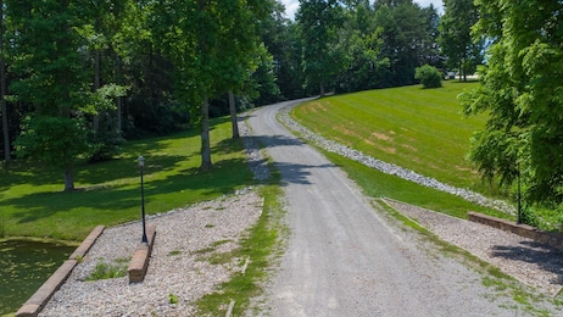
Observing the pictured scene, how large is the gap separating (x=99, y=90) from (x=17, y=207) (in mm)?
8220

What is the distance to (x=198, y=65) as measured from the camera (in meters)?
29.2

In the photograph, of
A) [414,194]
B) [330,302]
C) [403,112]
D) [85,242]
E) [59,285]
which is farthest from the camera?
[403,112]

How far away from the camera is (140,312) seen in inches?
425

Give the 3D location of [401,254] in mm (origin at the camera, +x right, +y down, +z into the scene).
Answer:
(3461, 2753, 13894)

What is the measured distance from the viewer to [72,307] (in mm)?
11540

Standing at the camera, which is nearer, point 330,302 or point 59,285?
point 330,302

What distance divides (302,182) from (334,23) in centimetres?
4589

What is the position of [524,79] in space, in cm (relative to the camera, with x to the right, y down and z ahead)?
(649, -210, 1259)

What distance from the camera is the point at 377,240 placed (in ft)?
50.1

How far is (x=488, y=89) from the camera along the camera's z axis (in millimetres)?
13898

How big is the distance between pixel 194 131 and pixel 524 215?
40971mm

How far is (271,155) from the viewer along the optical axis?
33.8 metres

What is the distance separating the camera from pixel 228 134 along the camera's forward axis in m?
46.0

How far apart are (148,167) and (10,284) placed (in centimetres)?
2139

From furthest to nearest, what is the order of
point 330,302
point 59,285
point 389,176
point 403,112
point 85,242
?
1. point 403,112
2. point 389,176
3. point 85,242
4. point 59,285
5. point 330,302

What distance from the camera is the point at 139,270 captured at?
13146 mm

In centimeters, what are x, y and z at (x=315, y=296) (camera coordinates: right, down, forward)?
(76, 311, 1102)

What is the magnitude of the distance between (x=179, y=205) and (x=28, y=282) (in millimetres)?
8354

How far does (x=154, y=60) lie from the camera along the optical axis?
178 feet

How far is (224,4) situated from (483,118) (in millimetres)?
21643

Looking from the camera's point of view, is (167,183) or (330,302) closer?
(330,302)

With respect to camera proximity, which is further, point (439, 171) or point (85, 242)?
point (439, 171)
